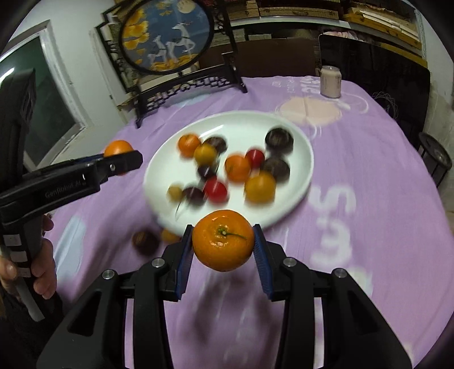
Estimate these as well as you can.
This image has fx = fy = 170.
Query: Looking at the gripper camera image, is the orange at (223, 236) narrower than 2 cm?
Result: No.
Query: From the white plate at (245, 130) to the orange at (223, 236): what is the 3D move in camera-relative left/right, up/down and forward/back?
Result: 3.9 cm to the left, 13.4 cm down, 22.5 cm back.
